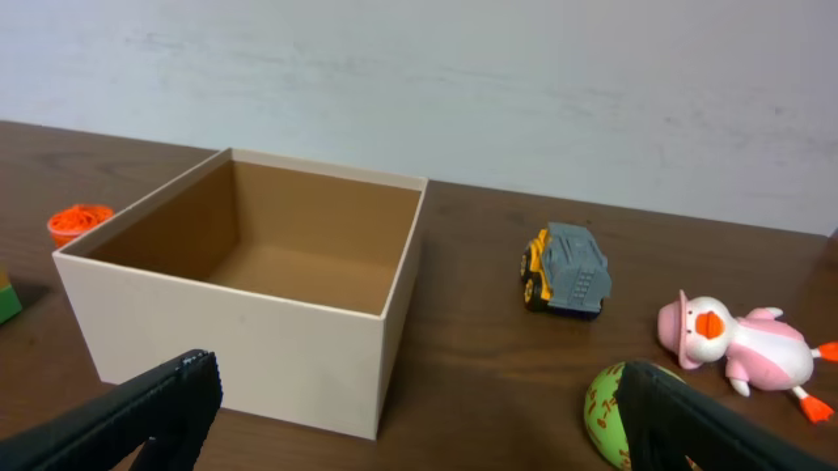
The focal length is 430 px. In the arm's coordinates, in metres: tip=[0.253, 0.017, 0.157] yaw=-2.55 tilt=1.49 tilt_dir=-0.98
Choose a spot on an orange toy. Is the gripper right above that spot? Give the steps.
Orange toy: pixel (80, 217)
Where the gripper would land: below the image
Gap right in the image: about -0.309 m
Gap up in the image: about 0.283 m
Image right, in the arm's axes = (cos(yaw), sin(yaw)) = (cos(-2.55), sin(-2.55)) = (-0.830, -0.558)
Image up, in the arm's axes = (-sin(yaw), cos(yaw)) = (0.558, -0.830)
Move = gap right * image right + gap up * image up = -0.309 * (-0.830, -0.558) + 0.283 * (0.558, -0.830) = (0.414, -0.062) m
Goal = tip + move = (0.253, 0.017) + (0.414, -0.062) = (0.667, -0.045) m
Distance to move = sqrt(0.414^2 + (-0.062)^2) = 0.419 m
Lined up (within 0.02 m)? 0.419 >= 0.02, so no
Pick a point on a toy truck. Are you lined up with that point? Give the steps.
Toy truck: pixel (566, 276)
Where the gripper would land: below the image
Gap right in the image: about 0.126 m
Gap up in the image: about 0.216 m
Image right, in the arm's axes = (cos(yaw), sin(yaw)) = (cos(-2.55), sin(-2.55)) = (-0.830, -0.558)
Image up, in the arm's axes = (-sin(yaw), cos(yaw)) = (0.558, -0.830)
Move = gap right * image right + gap up * image up = 0.126 * (-0.830, -0.558) + 0.216 * (0.558, -0.830) = (0.016, -0.250) m
Goal = tip + move = (0.253, 0.017) + (0.016, -0.250) = (0.269, -0.233) m
Distance to move = sqrt(0.016^2 + (-0.250)^2) = 0.251 m
Lined up (within 0.02 m)? 0.251 >= 0.02, so no
